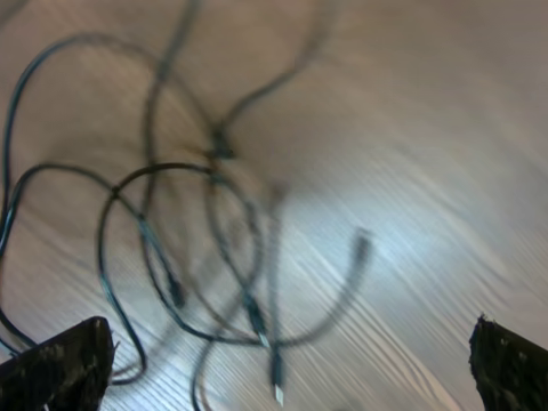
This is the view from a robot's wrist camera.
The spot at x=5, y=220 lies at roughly 33.6 cm from the camera.
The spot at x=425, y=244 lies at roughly 33.4 cm from the camera.
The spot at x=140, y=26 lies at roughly 31.6 cm from the camera.
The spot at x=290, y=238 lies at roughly 33.5 cm from the camera.
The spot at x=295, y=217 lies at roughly 33.3 cm from the camera.
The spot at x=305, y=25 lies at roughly 31.5 cm from the camera.
